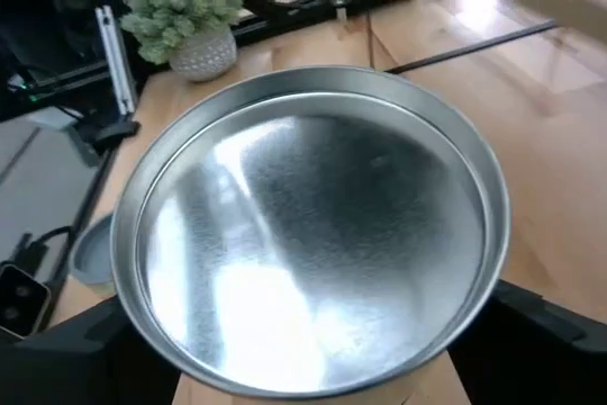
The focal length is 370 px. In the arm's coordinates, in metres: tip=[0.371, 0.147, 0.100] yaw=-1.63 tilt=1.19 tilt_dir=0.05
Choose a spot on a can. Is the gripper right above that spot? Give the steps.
Can: at (307, 226)
Going straight down, the gripper lands at: (316, 267)
Offset right in the image ≈ 0.002 m
Offset up in the image ≈ 0.000 m
Image right, in the arm's axes = (cos(yaw), sin(yaw)) = (cos(-1.63), sin(-1.63)) = (-0.059, -0.998)
Image up, in the arm's axes = (-sin(yaw), cos(yaw)) = (0.998, -0.059)
Move = offset right × image right + offset up × image up = 0.002 × (-0.059, -0.998) + 0.000 × (0.998, -0.059) = (0.000, -0.002) m
Target = tip + move = (0.371, 0.147) + (0.000, -0.002) = (0.371, 0.145) m
Distance to move = √(0.000² + (-0.002)²) = 0.002 m
Lined up (within 0.02 m)? 0.002 < 0.02, so yes
